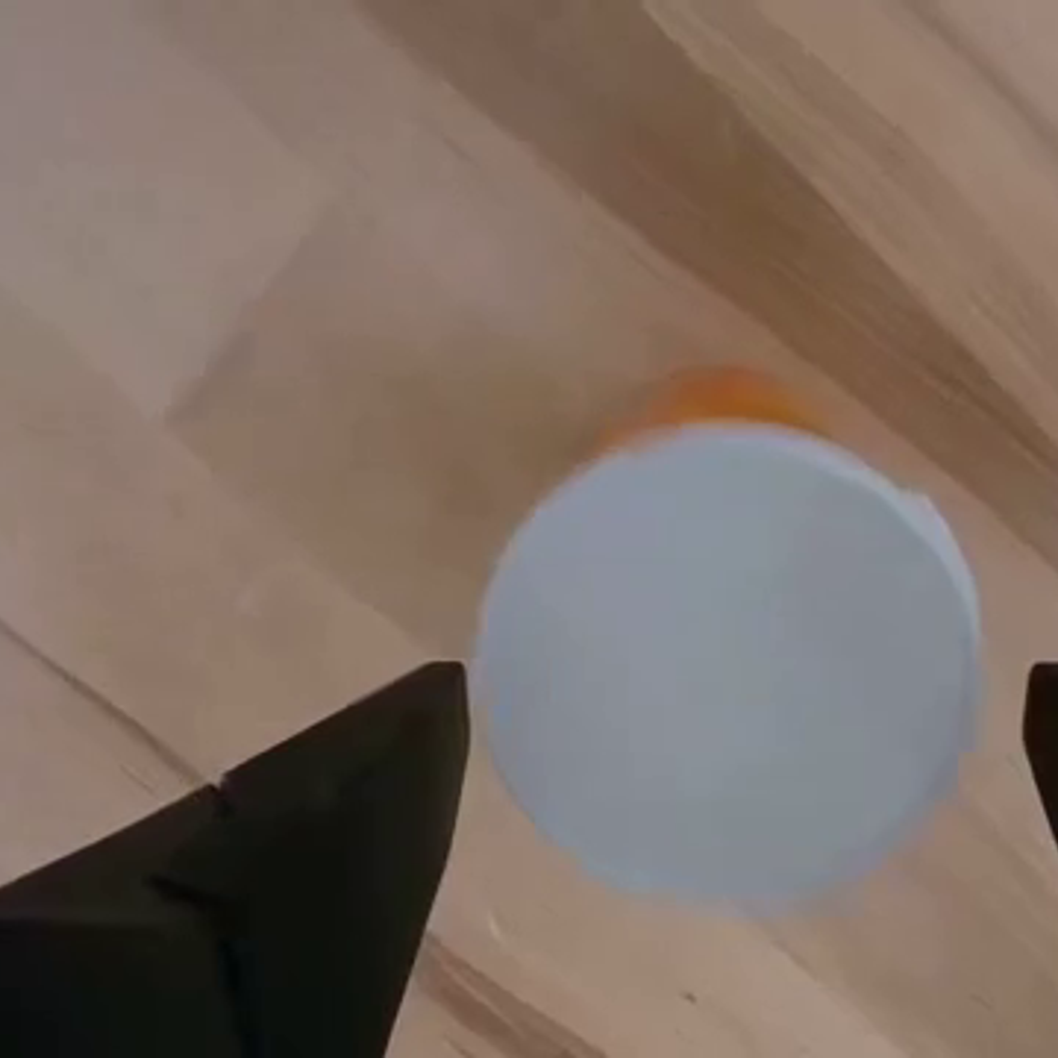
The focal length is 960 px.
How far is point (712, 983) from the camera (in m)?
0.17
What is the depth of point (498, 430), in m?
0.14
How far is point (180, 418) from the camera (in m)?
0.15
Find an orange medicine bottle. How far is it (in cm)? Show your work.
Position in the image: (724, 662)
Edges: (554, 838), (903, 489)
Size in the image = √((903 − 554)² + (838 − 489)²) = 494 px
Actual size ≈ 4.4 cm
Distance from the camera = focal length × actual size ÷ size in the image = 960 × 4.4 ÷ 494 = 8.6 cm
